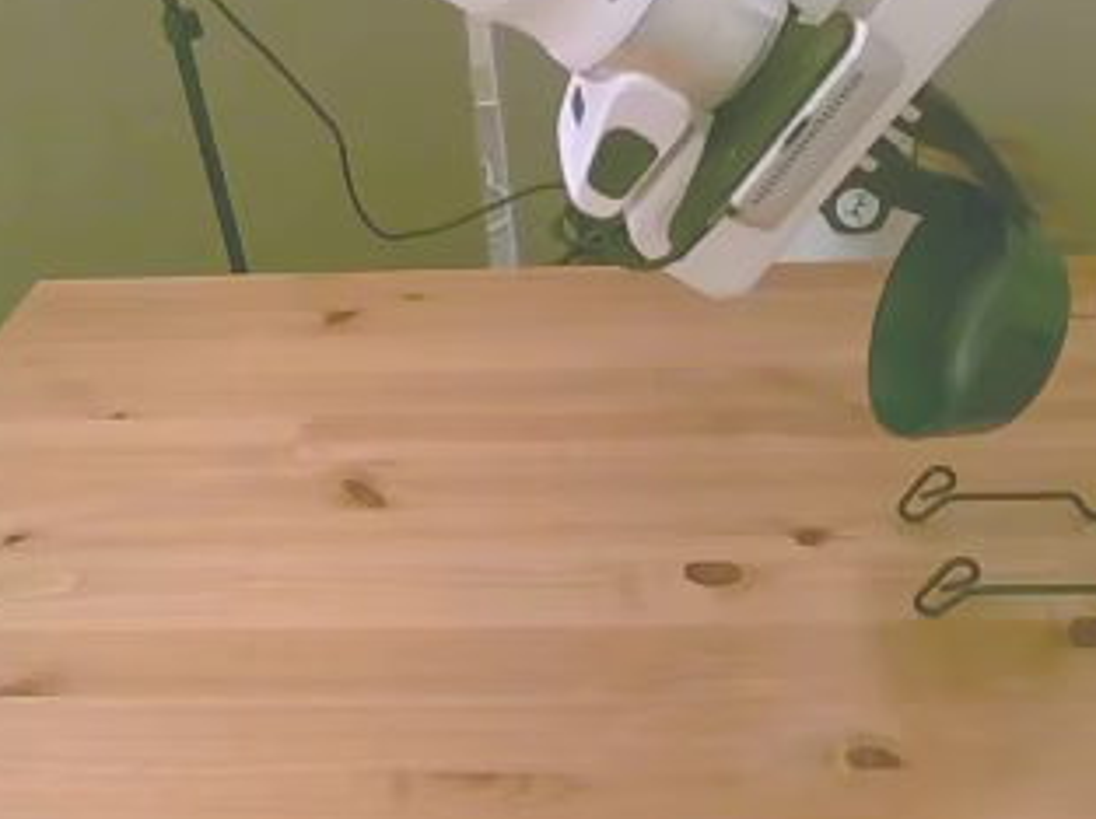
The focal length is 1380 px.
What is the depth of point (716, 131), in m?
0.55
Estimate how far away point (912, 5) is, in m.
0.53
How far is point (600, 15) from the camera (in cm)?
48.9
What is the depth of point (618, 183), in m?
0.55
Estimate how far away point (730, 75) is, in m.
0.51
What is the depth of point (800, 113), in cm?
55.3
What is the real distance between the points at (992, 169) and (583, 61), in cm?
19.3
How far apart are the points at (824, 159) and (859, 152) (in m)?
0.02
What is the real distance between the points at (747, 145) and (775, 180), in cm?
2.0
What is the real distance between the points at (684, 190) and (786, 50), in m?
0.08
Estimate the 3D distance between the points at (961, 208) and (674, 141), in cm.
14.5
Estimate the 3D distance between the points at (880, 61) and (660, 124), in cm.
9.3
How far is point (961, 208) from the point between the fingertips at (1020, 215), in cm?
3.8
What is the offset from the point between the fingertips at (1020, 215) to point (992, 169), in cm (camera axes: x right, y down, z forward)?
-2.1, -1.6, -3.1
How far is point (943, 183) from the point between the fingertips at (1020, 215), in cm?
5.2
